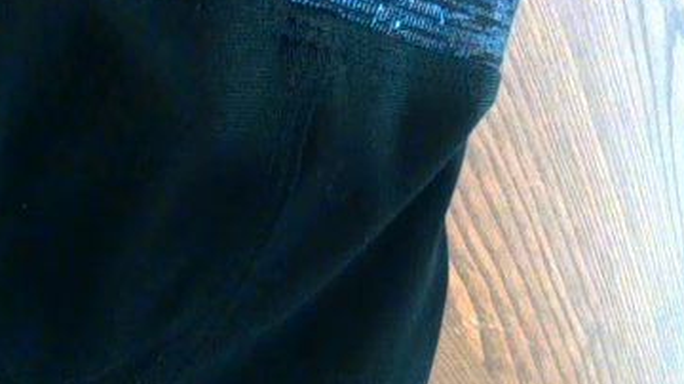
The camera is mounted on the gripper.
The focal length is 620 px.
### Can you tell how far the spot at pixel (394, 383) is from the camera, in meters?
0.238 meters

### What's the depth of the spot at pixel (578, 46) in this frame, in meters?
0.317 meters

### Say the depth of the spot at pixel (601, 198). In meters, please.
0.359 meters

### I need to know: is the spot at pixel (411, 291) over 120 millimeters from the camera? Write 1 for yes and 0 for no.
1

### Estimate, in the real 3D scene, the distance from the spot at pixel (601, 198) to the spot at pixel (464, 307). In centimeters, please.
13.4 centimeters

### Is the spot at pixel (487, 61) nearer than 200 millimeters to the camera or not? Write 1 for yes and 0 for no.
0

